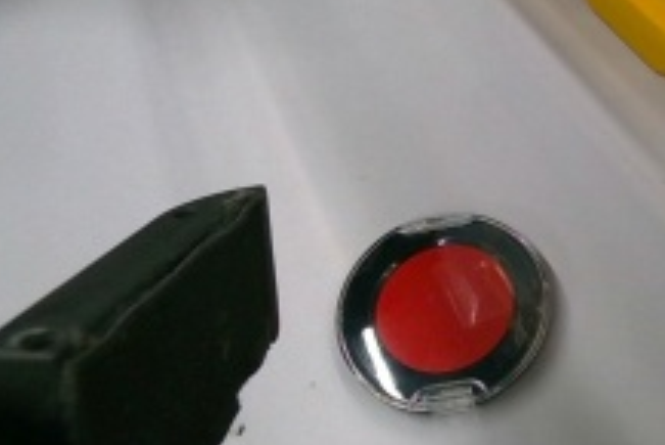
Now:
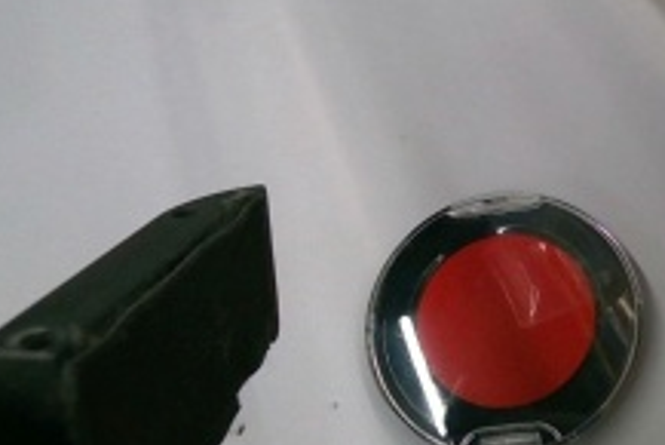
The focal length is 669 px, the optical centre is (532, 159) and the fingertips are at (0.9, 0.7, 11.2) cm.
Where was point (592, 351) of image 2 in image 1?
[511, 328]
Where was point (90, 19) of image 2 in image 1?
[96, 95]
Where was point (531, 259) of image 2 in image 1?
[464, 263]
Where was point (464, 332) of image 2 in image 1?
[412, 318]
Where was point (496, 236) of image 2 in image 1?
[438, 247]
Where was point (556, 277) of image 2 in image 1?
[483, 276]
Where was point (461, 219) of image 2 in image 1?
[410, 235]
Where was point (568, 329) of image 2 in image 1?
[492, 313]
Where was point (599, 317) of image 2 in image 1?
[516, 303]
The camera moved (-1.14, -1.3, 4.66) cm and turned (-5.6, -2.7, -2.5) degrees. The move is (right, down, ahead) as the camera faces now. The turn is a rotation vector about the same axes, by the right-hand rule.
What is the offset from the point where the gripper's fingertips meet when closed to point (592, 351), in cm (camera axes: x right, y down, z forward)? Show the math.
In image 1: (511, 328)
Lens distortion: small
Without the rotation = (511, 328) rotated by (5.6, 2.7, 2.5) degrees = (537, 259)
Disparity in y = 259 - 351 = -92 px
Pixels from centre = 259 - 159 = 100 px
Depth = (focal length × move down - pixels from centre × move ahead) / disparity = (669 × (-1.3) - 100 × 4.66) / (-92) = (-869.7 - 466) / (-92) = -1335.7 / (-92) = 14.5 cm
Right of the camera = (x - centre x) × depth / focal length = (592 - 532) × 14.5 / 669 = 1.3 cm
Down from the camera = (y - centre y) × depth / focal length = (351 - 159) × 14.5 / 669 = 4.2 cm
Offset = (right, down, depth) - fingertips = (1.3, 4.2, 14.5) - (0.9, 0.7, 11.2) = (0.4, 3.5, 3.3) cm
If I closed now, would that point be between the fingertips? no
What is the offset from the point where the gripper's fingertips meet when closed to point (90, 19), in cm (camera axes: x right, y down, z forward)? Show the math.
In image 1: (96, 95)
Lens distortion: small
Without the rotation = (96, 95) rotated by (5.6, 2.7, 2.5) degrees = (138, 13)
Disparity in x = 138 - 90 = 48 px
Pixels from centre = 138 - 532 = -394 px
Depth = (focal length × move right - pixels from centre × move ahead) / disparity = (669 × (-1.14) - (-394) × 4.66) / 48 = (-762.66 - (-1836.04)) / 48 = 1073.38 / 48 = 22.4 cm
Right of the camera = (x - centre x) × depth / focal length = (90 - 532) × 22.4 / 669 = -14.8 cm
Down from the camera = (y - centre y) × depth / focal length = (19 - 159) × 22.4 / 669 = -4.7 cm
Offset = (right, down, depth) - fingertips = (-14.8, -4.7, 22.4) - (0.9, 0.7, 11.2) = (-15.7, -5.4, 11.2) cm
If I closed now, would that point be between the fingertips? no
